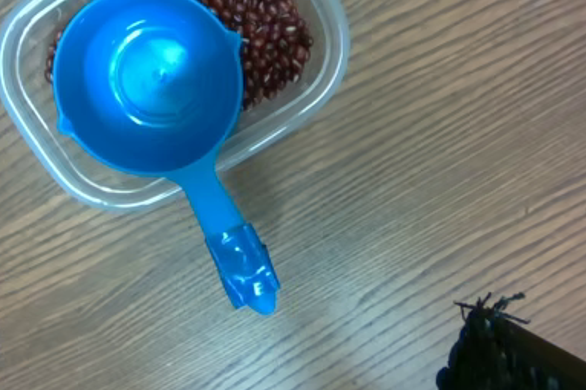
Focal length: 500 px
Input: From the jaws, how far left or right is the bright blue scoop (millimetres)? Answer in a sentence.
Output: To be in line with the bright blue scoop, the fingertips should slide 40 millimetres left.
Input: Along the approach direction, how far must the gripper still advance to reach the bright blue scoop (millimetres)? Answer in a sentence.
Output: Along where the gripper points, the separation between its tips and the bright blue scoop is 190 millimetres.
